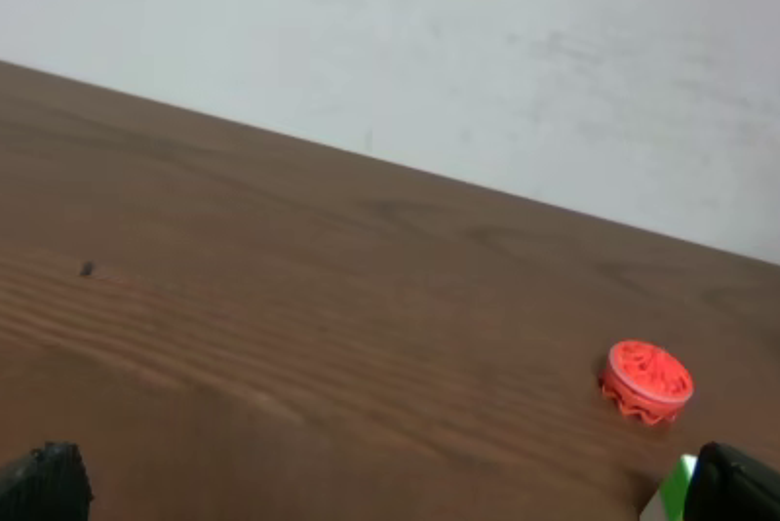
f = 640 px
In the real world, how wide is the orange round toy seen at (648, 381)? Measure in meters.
My estimate is 0.048 m.
